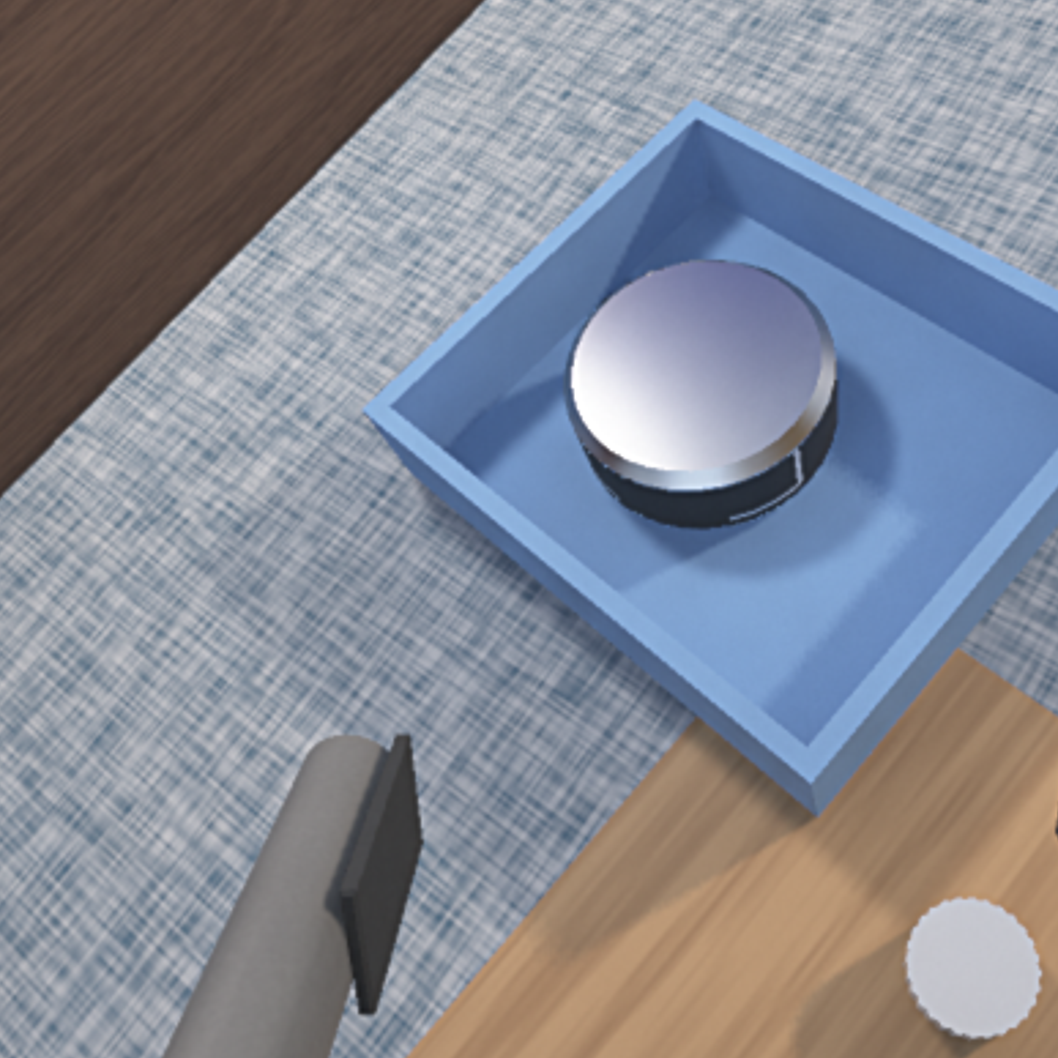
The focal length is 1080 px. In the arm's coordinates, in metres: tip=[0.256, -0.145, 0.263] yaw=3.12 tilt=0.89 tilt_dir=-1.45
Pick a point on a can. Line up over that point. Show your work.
Can: pixel (703, 392)
Spot straight below the gripper: (813, 943)
Error right in the picture: about -0.020 m
Error up in the picture: about 0.152 m
Picture right, in the arm's axes = (cos(yaw), sin(yaw)) = (cos(3.12), sin(3.12)) = (-1.000, 0.022)
Picture up, in the arm's axes = (-sin(yaw), cos(yaw)) = (-0.022, -1.000)
Move = error right * picture right + error up * picture up = -0.020 * (-1.000, 0.022) + 0.152 * (-0.022, -1.000) = (0.017, -0.152) m
Goal = tip + move = (0.256, -0.145) + (0.017, -0.152) = (0.273, -0.297) m
Length of the move = sqrt(0.017^2 + (-0.152)^2) = 0.153 m
Already lined up (within 0.02 m)? 0.153 >= 0.02, so no
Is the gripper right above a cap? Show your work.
Cap: pixel (971, 969)
Spot straight below the gripper: (813, 943)
Error right in the picture: about 0.038 m
Error up in the picture: about -0.009 m
Picture right, in the arm's axes = (cos(yaw), sin(yaw)) = (cos(3.12), sin(3.12)) = (-1.000, 0.022)
Picture up, in the arm's axes = (-sin(yaw), cos(yaw)) = (-0.022, -1.000)
Move = error right * picture right + error up * picture up = 0.038 * (-1.000, 0.022) + (-0.009) * (-0.022, -1.000) = (-0.038, 0.010) m
Goal = tip + move = (0.256, -0.145) + (-0.038, 0.010) = (0.218, -0.135) m
Length of the move = sqrt((-0.038)^2 + 0.010^2) = 0.039 m
Lined up (within 0.02 m)? 0.039 >= 0.02, so no
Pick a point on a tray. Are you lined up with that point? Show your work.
Tray: pixel (889, 479)
Spot straight below the gripper: (813, 943)
Error right in the picture: about 0.034 m
Error up in the picture: about 0.135 m
Picture right, in the arm's axes = (cos(yaw), sin(yaw)) = (cos(3.12), sin(3.12)) = (-1.000, 0.022)
Picture up, in the arm's axes = (-sin(yaw), cos(yaw)) = (-0.022, -1.000)
Move = error right * picture right + error up * picture up = 0.034 * (-1.000, 0.022) + 0.135 * (-0.022, -1.000) = (-0.037, -0.134) m
Goal = tip + move = (0.256, -0.145) + (-0.037, -0.134) = (0.219, -0.279) m
Length of the move = sqrt((-0.037)^2 + (-0.134)^2) = 0.139 m
Lined up (within 0.02 m)? 0.139 >= 0.02, so no
